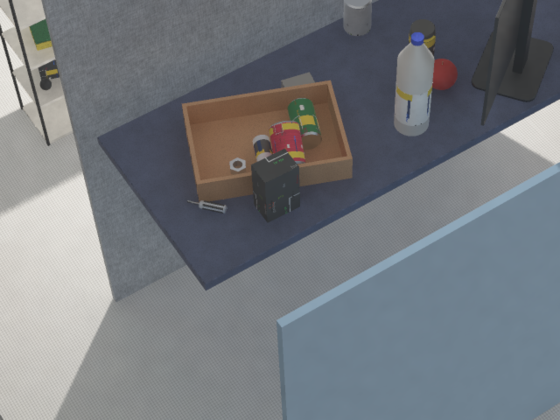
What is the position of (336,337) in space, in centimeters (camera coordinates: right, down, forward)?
(12.0, 27.0, 285.1)

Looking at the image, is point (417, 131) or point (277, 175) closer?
point (277, 175)

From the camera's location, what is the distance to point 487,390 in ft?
11.719

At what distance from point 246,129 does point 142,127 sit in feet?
0.873

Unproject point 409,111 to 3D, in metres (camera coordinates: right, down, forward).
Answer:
(0.317, -0.242, 3.301)

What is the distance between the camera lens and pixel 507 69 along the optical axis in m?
3.485

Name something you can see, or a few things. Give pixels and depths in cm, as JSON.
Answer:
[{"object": "bottle", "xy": [414, 87], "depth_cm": 322.9}, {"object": "nut", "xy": [237, 163], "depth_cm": 332.2}]

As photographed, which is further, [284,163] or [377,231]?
[377,231]

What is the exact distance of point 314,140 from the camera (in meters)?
3.325

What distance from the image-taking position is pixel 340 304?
275.9cm

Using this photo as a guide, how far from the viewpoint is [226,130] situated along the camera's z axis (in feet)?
11.154

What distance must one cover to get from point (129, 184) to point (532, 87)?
105.6cm

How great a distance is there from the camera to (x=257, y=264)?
14.107ft

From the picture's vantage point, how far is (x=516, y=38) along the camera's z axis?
337.9 centimetres

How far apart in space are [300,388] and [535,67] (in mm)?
1126

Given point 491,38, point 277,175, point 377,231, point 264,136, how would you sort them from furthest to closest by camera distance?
point 377,231 → point 491,38 → point 264,136 → point 277,175

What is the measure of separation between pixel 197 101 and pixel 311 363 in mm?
822

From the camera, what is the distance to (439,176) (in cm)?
449.0
